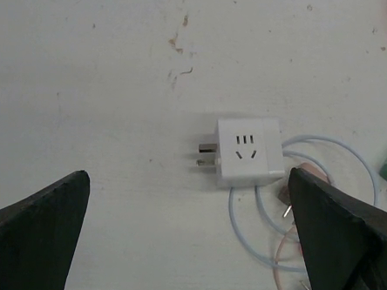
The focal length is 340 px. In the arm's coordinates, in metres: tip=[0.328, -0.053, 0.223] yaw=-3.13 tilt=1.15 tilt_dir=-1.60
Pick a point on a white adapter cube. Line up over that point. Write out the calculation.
White adapter cube: pixel (247, 152)
Spot straight below the gripper: (176, 202)
Offset right in the image ≈ 0.061 m
Offset up in the image ≈ 0.041 m
Image right, in the arm's axes = (cos(yaw), sin(yaw)) = (cos(-3.13), sin(-3.13)) = (-1.000, -0.012)
Image up, in the arm's axes = (-sin(yaw), cos(yaw)) = (0.012, -1.000)
Move = offset right × image right + offset up × image up = 0.061 × (-1.000, -0.012) + 0.041 × (0.012, -1.000) = (-0.061, -0.042) m
Target = tip + move = (0.328, -0.053) + (-0.061, -0.042) = (0.267, -0.095) m
Distance to move = √((-0.061)² + (-0.042)²) = 0.074 m
Already lined up (within 0.02 m)? 0.074 ≥ 0.02, so no
